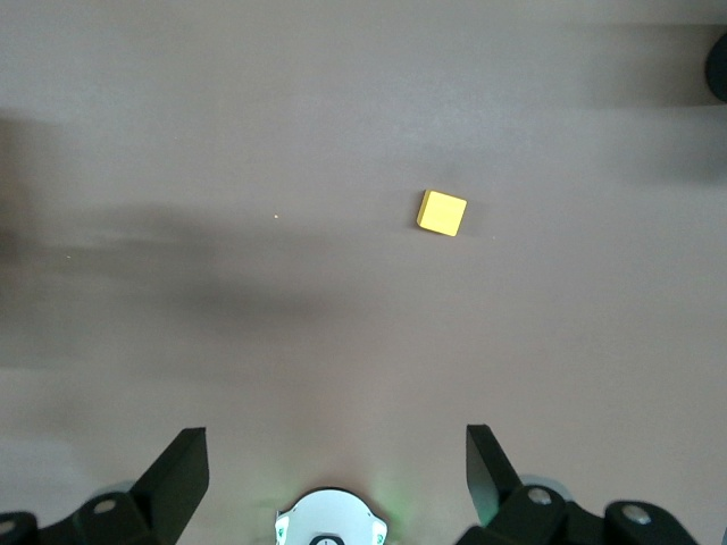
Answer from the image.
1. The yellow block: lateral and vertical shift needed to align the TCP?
4.6 inches right, 3.7 inches up
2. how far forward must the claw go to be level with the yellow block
approximately 16.7 inches
